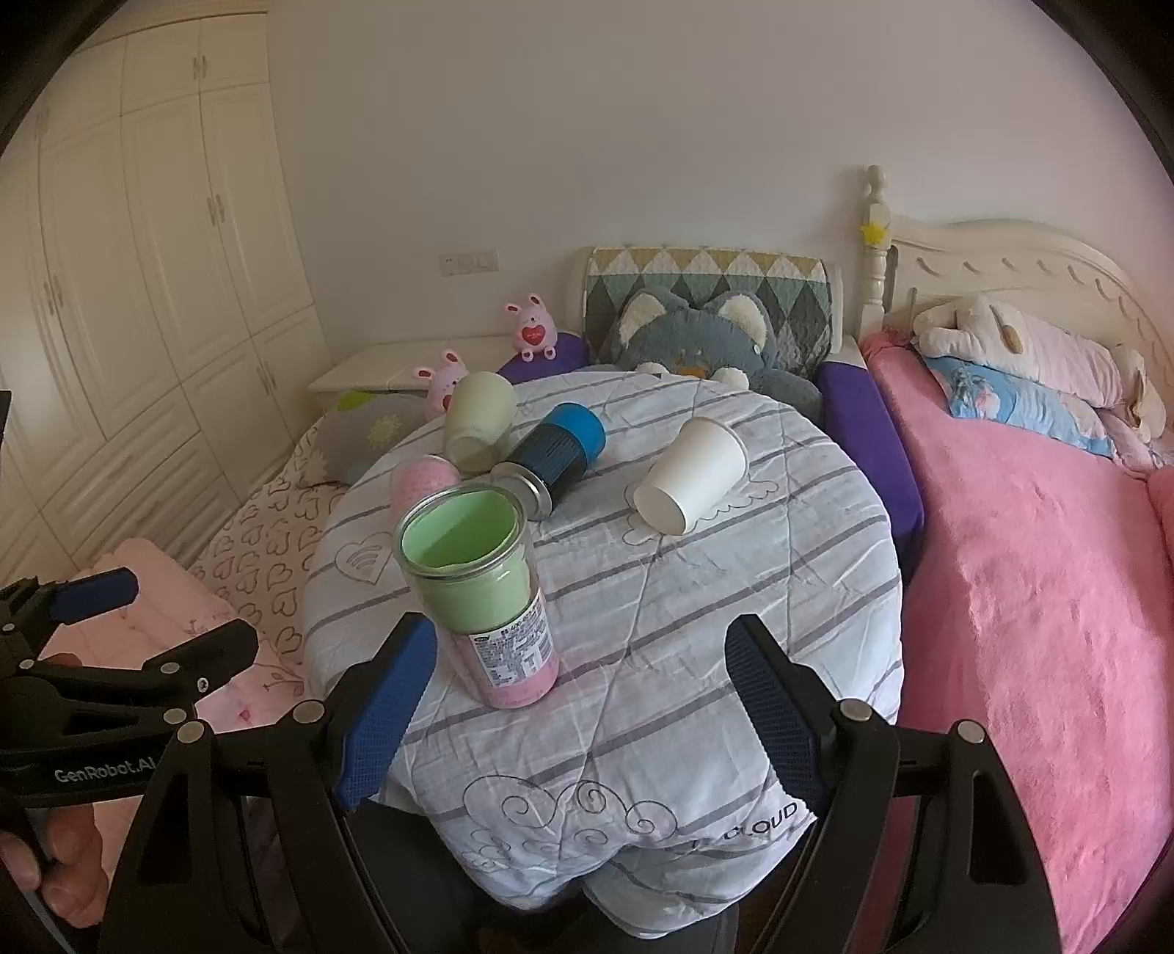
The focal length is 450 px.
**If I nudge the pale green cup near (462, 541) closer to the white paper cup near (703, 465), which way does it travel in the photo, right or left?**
right

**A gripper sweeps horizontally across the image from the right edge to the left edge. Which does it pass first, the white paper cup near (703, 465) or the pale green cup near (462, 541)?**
the white paper cup

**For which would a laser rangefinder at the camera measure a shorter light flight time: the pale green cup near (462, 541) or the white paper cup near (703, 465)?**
the pale green cup

